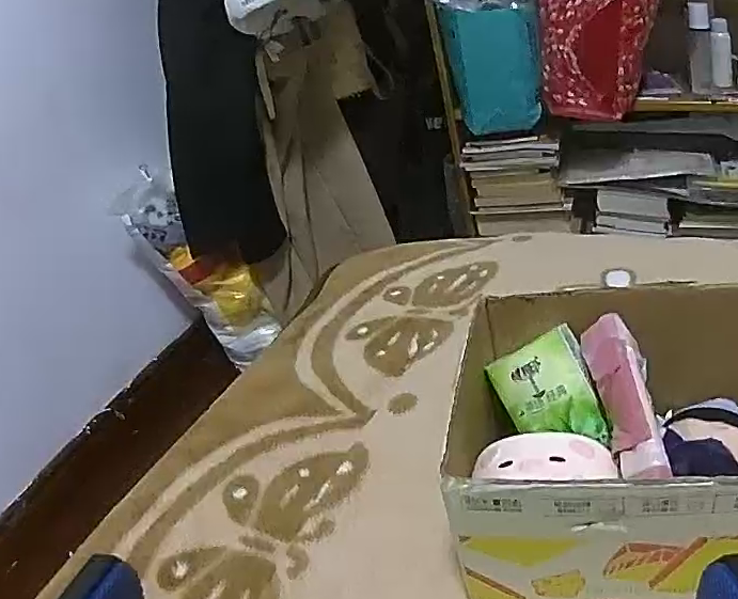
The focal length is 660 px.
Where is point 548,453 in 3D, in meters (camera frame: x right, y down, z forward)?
(0.086, 0.073, 0.301)

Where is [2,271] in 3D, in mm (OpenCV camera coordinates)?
(-673, -66, 1078)

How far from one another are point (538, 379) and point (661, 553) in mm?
126

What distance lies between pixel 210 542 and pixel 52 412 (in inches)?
35.95

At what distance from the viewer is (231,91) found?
3.748 feet

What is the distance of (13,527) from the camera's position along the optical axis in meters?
1.053

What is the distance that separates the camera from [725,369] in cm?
36.7

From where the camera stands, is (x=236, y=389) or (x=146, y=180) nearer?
(x=236, y=389)

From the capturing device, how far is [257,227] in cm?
126.6

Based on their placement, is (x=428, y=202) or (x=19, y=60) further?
(x=428, y=202)

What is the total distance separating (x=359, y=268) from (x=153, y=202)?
0.660m

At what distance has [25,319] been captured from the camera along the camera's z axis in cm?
112.3

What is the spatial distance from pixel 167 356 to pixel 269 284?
0.307 meters

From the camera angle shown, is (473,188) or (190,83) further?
(473,188)

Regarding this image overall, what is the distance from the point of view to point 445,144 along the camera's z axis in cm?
134.4

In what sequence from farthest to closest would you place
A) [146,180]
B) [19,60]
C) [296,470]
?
[146,180]
[19,60]
[296,470]

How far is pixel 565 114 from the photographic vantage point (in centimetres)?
112.0

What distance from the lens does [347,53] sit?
1.235 metres

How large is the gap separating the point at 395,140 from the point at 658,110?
1.755 ft

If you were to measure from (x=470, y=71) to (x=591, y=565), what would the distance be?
103.1cm

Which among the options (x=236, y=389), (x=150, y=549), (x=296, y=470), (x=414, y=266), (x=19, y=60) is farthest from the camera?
(x=19, y=60)

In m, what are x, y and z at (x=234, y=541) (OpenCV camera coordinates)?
(-0.095, 0.164, 0.424)

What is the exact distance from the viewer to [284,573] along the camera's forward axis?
0.379 m
